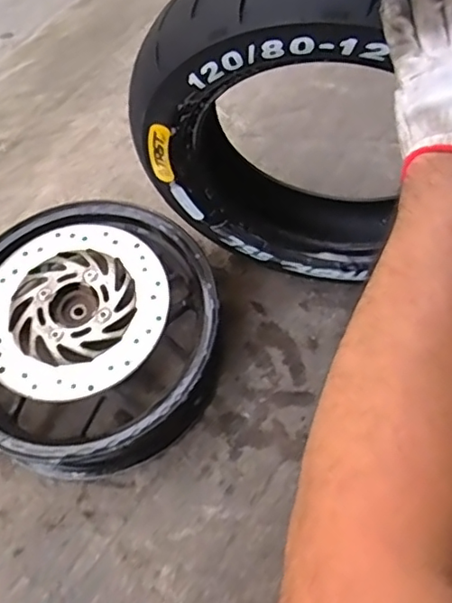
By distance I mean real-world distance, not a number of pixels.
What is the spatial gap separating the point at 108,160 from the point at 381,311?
2.610 ft

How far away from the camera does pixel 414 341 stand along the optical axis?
246 millimetres

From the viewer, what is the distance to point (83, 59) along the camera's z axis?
3.742 feet

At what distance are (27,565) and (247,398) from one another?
307 mm

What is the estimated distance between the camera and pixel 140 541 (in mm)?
698

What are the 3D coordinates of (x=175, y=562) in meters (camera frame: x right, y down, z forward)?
(-0.055, 0.285, 0.688)

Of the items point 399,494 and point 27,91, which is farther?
point 27,91

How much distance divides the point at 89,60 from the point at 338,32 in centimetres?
86.5

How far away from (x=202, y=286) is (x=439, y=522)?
53.2cm

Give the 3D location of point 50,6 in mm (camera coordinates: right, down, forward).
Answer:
(-442, -744, 1351)

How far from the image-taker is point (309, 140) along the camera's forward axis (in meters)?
0.955

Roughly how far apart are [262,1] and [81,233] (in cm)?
39.0

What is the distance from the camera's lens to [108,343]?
652mm

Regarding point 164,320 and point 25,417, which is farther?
point 25,417

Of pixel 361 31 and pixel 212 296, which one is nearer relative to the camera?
pixel 361 31

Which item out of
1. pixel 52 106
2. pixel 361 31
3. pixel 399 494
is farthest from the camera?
pixel 52 106

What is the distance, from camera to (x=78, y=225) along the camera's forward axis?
719 millimetres

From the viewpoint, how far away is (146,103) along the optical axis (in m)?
0.548

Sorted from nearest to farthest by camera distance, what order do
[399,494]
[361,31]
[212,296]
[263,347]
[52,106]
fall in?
[399,494] < [361,31] < [212,296] < [263,347] < [52,106]

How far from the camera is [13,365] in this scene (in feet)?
2.116

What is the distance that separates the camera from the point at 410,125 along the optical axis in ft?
1.200

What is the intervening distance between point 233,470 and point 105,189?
1.628ft

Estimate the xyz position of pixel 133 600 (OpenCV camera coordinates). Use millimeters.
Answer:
(-98, 316, 674)
